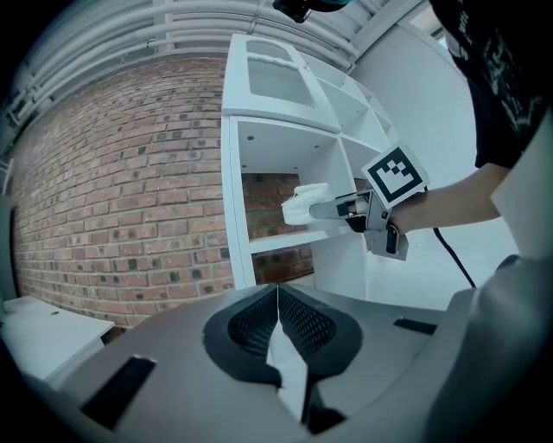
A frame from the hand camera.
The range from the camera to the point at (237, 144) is 0.203 meters.
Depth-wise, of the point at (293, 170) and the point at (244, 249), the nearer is the point at (244, 249).
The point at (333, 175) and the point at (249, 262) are 0.312 meters apart.
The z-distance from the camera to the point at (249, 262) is 0.185 meters.
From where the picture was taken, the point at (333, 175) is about 0.335 meters away.
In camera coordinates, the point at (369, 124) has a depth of 0.496 meters.
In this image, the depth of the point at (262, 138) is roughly 0.274 meters.
